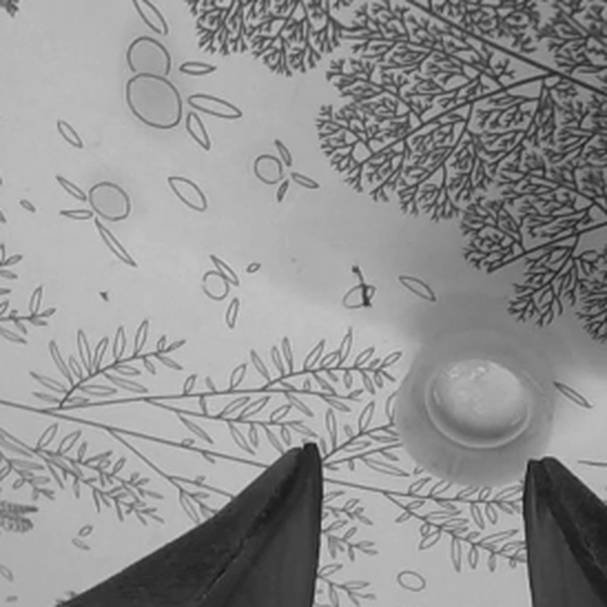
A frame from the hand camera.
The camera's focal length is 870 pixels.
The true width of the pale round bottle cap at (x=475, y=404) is 2.0 cm.
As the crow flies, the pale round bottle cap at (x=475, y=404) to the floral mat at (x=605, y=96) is 6.0 cm.
